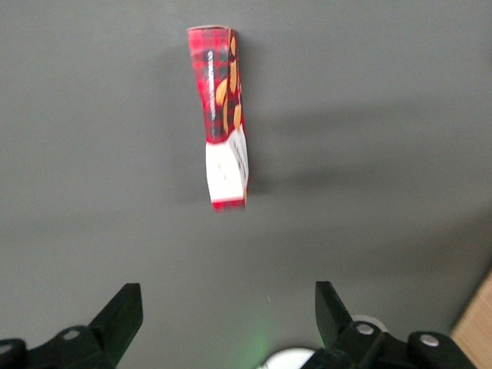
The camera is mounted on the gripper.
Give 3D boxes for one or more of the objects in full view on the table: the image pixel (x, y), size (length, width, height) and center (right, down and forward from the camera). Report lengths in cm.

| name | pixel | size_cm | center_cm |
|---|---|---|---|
| red shortbread cookie box | [213, 49] | [20.2, 5.0, 10.3] | [-2.7, -8.3, 38.0] |

